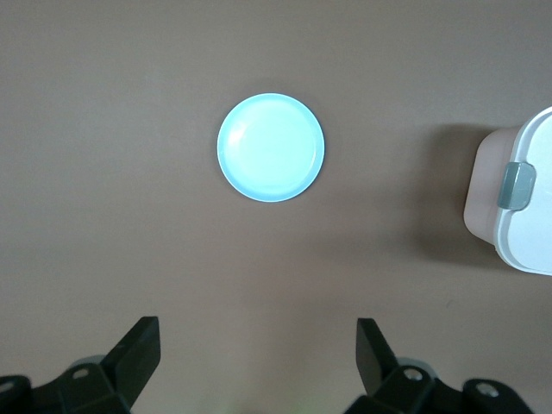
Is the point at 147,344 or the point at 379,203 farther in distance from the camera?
the point at 379,203

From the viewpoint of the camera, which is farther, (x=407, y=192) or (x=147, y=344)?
(x=407, y=192)

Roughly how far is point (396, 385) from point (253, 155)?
52.5 cm

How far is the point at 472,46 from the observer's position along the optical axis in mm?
573

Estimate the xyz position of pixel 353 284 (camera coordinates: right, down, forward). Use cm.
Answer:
(14.4, 14.2, 64.4)

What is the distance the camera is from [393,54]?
0.575 meters

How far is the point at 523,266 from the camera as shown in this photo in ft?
1.561

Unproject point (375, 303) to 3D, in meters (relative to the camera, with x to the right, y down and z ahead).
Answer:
(0.189, 0.181, 0.651)

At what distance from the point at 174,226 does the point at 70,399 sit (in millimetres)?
548

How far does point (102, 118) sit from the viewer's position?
59.0cm

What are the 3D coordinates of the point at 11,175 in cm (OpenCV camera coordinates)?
(-48.9, -6.4, 60.6)

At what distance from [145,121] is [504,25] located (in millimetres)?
643

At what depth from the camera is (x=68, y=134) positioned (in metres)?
0.594

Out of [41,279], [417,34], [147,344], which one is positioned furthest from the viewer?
[41,279]

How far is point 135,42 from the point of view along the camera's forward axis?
0.569 meters

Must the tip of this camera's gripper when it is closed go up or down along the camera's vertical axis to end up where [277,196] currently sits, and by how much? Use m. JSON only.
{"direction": "up", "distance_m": 0.088}

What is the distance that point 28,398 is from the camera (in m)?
0.099

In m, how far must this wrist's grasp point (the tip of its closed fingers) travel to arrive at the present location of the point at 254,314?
0.510

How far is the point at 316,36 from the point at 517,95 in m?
0.369

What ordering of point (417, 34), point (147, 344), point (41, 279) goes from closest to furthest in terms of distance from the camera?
1. point (147, 344)
2. point (417, 34)
3. point (41, 279)

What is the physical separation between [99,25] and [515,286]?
90.1 centimetres

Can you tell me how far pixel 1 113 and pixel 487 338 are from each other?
1.010m

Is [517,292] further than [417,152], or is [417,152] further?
[517,292]

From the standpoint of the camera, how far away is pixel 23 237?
0.626 meters

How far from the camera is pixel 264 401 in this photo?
0.686 m

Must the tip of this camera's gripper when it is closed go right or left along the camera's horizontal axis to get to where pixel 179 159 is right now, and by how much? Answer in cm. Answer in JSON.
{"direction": "left", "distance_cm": 16.8}

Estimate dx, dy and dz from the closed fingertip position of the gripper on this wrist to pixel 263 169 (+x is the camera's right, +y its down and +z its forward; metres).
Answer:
(-0.017, -0.136, 0.436)
